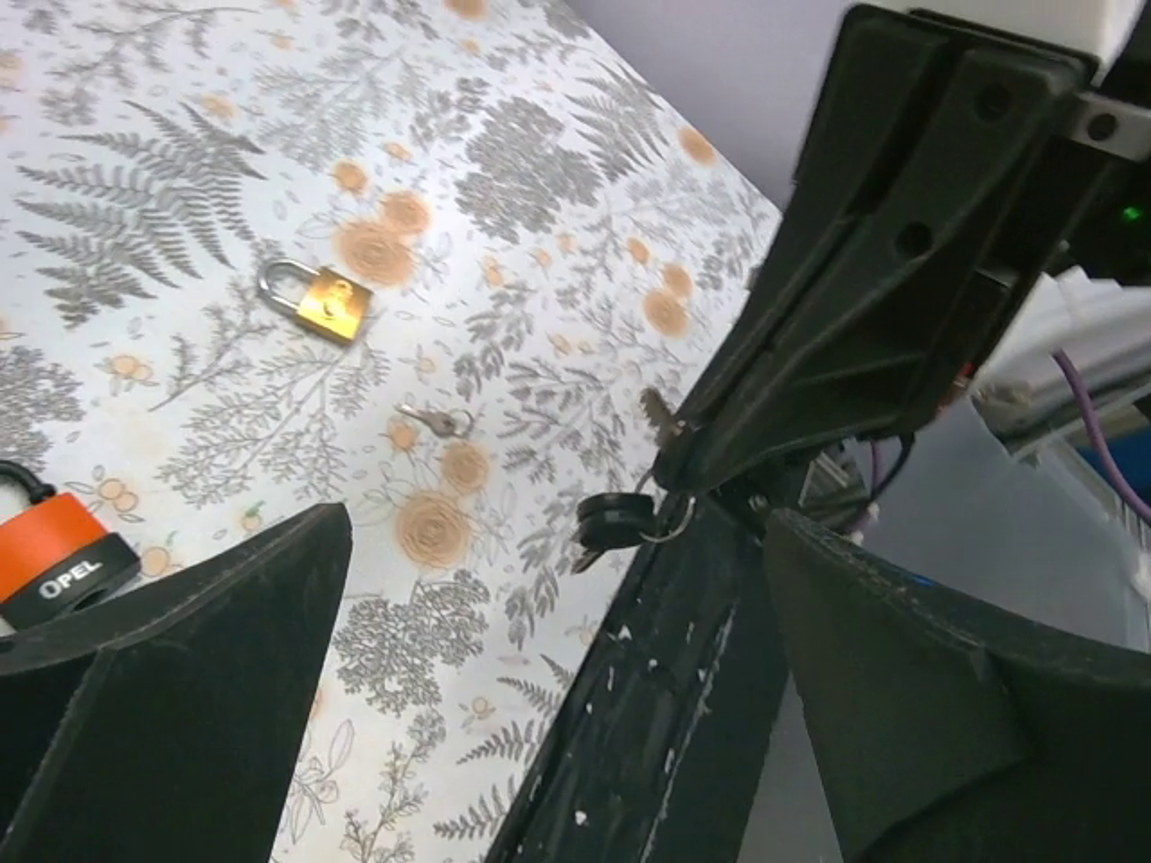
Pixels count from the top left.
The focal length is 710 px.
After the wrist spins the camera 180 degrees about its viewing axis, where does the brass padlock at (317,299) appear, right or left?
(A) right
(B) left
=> A
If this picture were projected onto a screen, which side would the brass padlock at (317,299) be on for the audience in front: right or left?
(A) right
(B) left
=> B
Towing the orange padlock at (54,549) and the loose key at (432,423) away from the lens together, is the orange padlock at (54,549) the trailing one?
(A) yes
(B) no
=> A
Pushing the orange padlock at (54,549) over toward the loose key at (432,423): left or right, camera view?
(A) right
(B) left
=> A
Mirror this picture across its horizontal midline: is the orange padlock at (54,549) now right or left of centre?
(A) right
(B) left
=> B
